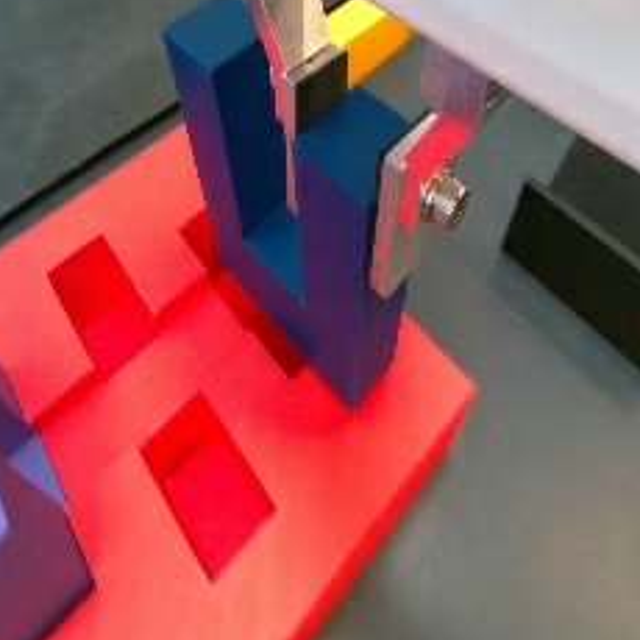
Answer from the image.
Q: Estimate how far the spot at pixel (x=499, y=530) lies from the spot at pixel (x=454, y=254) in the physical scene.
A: Approx. 0.146 m.
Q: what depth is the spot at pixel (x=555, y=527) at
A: Approx. 0.231 m.
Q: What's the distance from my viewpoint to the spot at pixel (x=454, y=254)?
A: Approx. 0.315 m.
